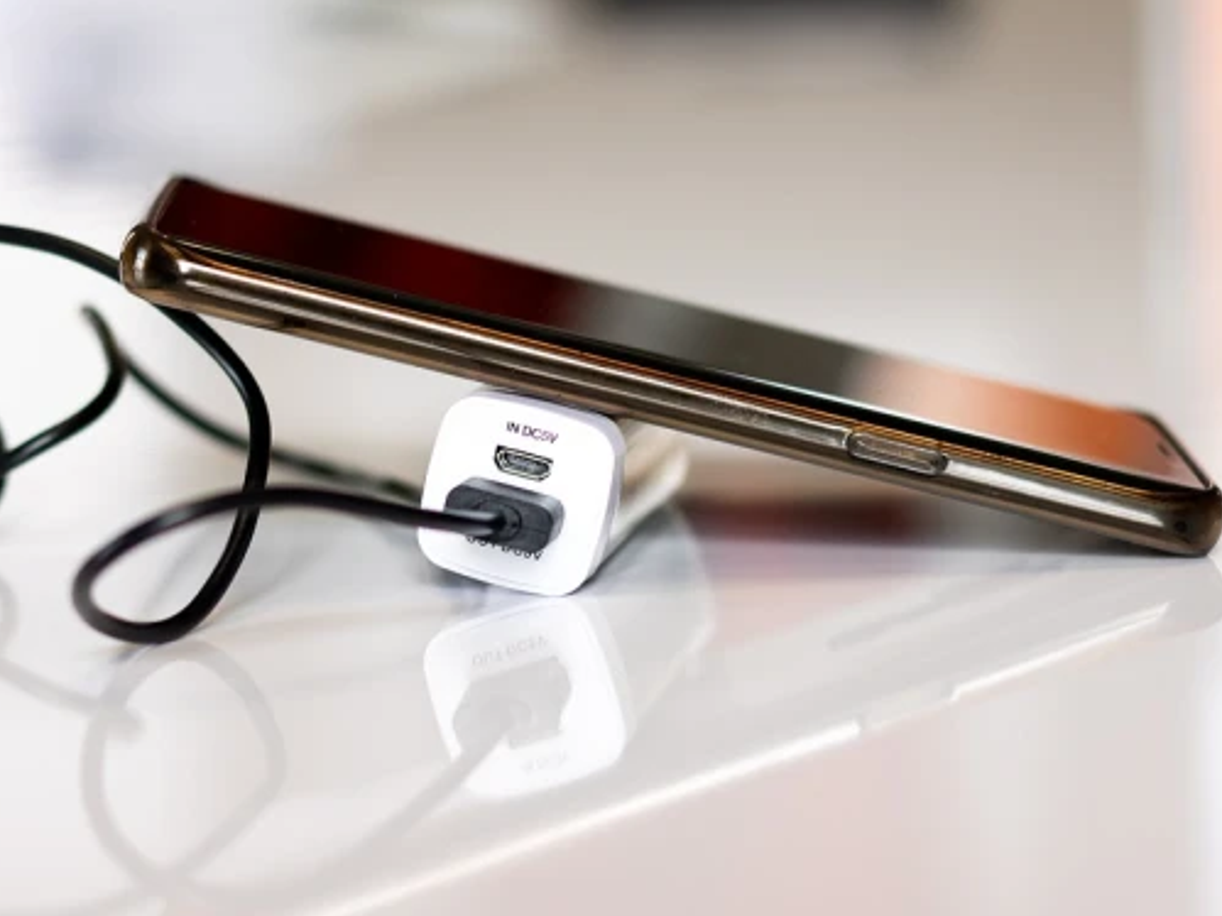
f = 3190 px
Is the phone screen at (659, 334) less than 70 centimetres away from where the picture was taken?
Yes.
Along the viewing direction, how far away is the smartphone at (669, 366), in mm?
423 millimetres.
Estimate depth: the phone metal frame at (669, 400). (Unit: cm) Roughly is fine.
42 centimetres.
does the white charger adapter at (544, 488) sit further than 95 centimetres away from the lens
No.
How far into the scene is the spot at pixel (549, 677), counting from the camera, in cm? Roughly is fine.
41 centimetres.
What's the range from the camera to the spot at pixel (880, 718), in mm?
401 millimetres.
